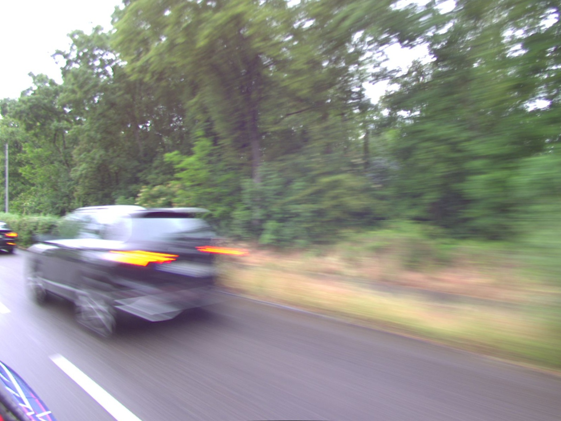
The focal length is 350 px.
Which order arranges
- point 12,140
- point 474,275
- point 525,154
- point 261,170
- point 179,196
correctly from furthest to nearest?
point 12,140, point 179,196, point 261,170, point 525,154, point 474,275

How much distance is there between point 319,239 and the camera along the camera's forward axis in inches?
552

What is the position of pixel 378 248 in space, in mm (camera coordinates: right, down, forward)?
(2918, 1117, 10331)

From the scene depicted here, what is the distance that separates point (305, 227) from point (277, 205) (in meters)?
1.48

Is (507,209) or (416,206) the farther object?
(416,206)

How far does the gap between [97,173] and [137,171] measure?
3.29 meters

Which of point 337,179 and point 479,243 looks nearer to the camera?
point 479,243

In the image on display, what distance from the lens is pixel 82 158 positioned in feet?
102

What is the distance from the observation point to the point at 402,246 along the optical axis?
395 inches

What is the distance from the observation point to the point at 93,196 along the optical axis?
33038 millimetres

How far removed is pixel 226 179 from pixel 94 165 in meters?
15.0

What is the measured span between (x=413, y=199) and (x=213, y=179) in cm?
1057

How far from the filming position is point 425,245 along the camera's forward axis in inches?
391

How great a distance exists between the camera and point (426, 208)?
44.2 feet

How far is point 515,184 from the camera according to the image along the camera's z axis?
10143mm

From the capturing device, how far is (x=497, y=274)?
9.42 metres

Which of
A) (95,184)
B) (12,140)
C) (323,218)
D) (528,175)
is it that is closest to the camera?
(528,175)

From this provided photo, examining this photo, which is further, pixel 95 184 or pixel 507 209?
pixel 95 184

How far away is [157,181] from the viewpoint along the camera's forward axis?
88.1 ft

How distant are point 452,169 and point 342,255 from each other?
470cm

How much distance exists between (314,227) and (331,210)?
0.96 metres

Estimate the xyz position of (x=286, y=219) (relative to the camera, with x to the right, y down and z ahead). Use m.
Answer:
(0.27, 0.39, 14.90)

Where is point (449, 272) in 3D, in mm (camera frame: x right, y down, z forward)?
(4684, 1674, 9534)
